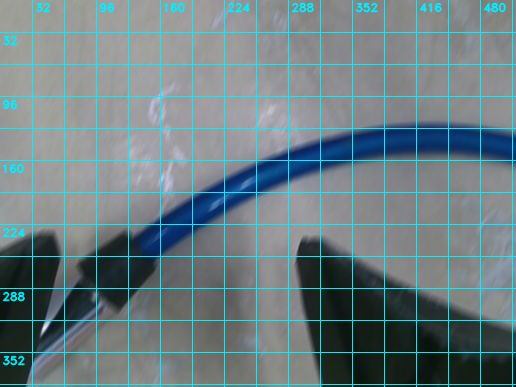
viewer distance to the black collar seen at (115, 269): 0.162m
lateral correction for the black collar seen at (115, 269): Left
